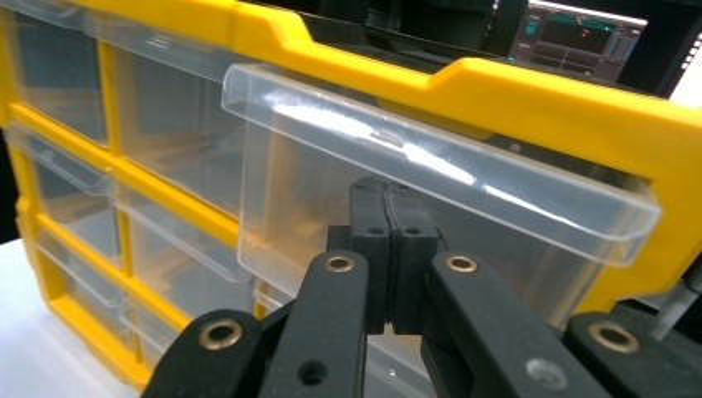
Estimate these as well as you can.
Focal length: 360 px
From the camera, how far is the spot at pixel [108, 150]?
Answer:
About 0.222m from the camera.
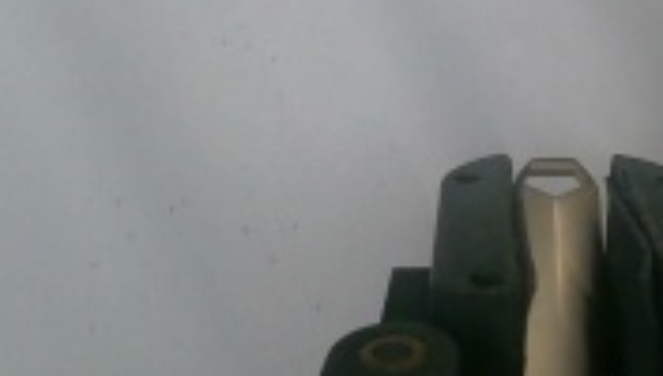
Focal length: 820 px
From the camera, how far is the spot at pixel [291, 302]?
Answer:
About 0.137m from the camera.
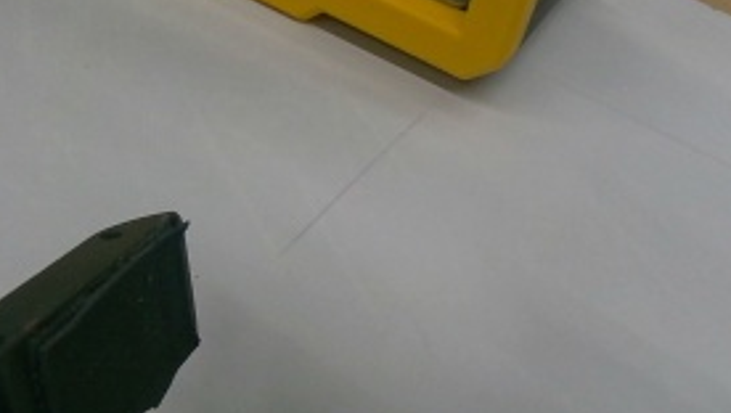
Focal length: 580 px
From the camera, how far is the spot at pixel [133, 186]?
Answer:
About 0.156m from the camera.
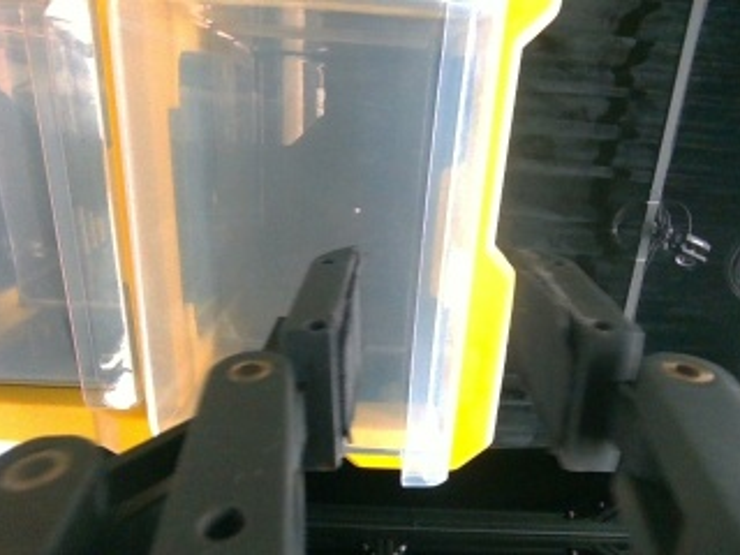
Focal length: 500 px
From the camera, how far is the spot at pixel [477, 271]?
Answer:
About 0.131m from the camera.
